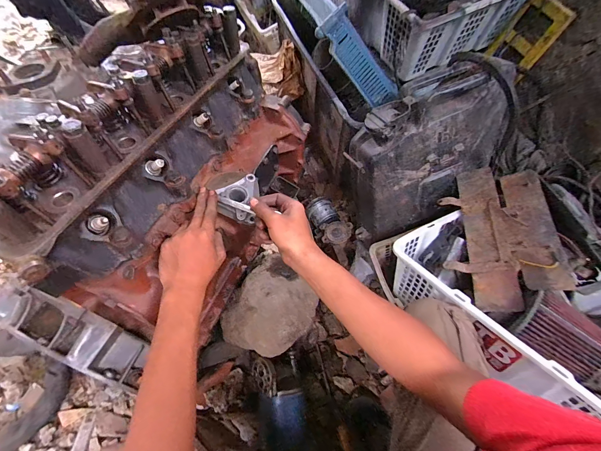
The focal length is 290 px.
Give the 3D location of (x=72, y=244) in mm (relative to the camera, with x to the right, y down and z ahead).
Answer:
(-269, 22, 346)

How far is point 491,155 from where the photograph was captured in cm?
70.3

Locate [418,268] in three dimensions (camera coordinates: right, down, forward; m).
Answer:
(0.228, 0.083, 0.568)

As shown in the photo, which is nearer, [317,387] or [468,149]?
[468,149]

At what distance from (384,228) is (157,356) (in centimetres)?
54.6

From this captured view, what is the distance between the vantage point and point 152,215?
425 millimetres

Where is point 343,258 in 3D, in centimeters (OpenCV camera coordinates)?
(11.8, 9.2, 82.1)

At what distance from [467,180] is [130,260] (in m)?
0.70

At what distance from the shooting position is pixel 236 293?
0.71 metres

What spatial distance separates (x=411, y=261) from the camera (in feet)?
1.88

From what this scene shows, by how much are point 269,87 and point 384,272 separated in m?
0.68

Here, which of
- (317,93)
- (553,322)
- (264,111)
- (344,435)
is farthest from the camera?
(317,93)

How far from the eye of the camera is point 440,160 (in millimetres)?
649

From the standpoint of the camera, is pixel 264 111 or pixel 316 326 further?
pixel 316 326

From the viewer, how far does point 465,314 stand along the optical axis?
513 millimetres

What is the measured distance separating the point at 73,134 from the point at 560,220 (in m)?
0.78

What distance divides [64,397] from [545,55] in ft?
4.89

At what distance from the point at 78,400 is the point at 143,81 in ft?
2.72

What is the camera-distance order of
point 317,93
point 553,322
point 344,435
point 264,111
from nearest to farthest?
point 553,322, point 264,111, point 344,435, point 317,93

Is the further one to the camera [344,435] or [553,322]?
[344,435]

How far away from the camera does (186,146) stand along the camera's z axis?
1.529 ft

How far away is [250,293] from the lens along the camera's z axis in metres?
0.69

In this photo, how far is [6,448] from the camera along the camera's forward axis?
70.4 centimetres
